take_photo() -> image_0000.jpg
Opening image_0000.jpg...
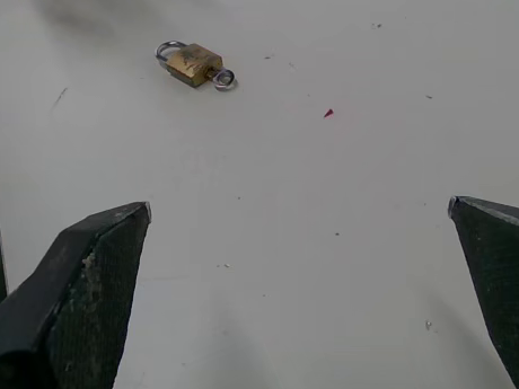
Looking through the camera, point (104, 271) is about 7.5 cm away.
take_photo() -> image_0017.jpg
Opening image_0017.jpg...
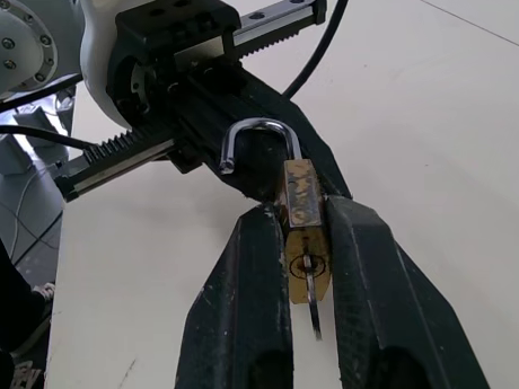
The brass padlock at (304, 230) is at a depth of 9.0 cm.
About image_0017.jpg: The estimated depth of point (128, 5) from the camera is 15.7 cm.
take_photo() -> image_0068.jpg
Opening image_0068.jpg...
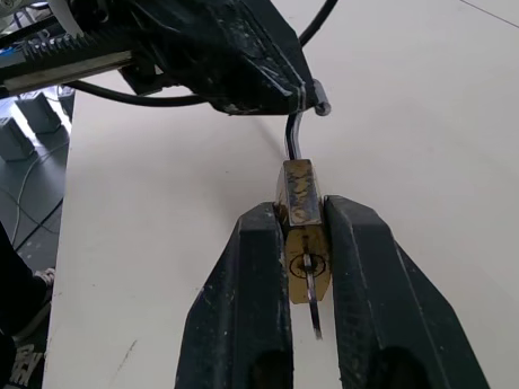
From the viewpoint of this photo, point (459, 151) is 26.0 cm away.
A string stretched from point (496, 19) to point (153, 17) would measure 35.3 cm.
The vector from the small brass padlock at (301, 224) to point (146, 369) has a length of 14.7 cm.
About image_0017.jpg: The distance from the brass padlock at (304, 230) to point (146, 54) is 8.8 cm.
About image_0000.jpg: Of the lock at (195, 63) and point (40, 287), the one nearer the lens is point (40, 287).
